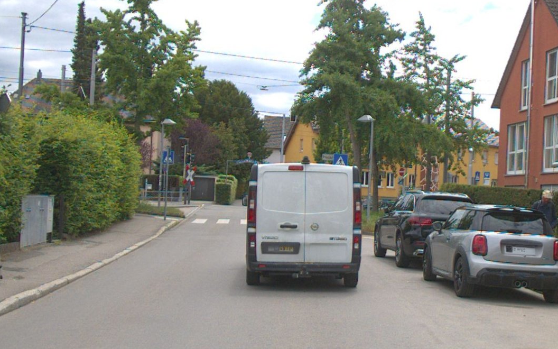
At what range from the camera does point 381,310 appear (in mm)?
11069

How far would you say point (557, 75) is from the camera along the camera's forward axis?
34.2m

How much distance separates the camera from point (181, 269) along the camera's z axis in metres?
16.6

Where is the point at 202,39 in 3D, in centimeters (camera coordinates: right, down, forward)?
(-403, -685, 4586)

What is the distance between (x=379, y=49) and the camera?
42968mm

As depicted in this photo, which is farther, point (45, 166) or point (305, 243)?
point (45, 166)

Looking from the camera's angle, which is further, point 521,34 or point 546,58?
point 521,34

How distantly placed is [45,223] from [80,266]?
3986mm

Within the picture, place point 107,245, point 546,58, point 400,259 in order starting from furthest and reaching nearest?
point 546,58 > point 107,245 > point 400,259

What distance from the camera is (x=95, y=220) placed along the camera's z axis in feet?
82.9

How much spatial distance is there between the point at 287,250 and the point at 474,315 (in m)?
3.22

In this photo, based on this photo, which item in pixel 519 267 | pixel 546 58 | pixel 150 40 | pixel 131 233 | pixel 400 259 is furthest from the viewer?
pixel 150 40

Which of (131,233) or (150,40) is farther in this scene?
(150,40)

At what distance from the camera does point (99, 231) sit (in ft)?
87.1

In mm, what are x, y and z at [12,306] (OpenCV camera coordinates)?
(-3417, 1621, 11152)

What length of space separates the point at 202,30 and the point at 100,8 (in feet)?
17.6

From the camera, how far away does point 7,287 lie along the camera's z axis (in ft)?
41.5

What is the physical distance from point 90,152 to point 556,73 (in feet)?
64.2

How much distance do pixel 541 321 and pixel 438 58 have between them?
42.1 metres

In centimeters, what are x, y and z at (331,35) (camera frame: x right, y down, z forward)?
(213, -534, 3456)

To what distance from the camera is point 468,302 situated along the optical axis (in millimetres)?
12342

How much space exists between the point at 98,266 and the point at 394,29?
2814cm

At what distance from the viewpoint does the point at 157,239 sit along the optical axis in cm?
2565
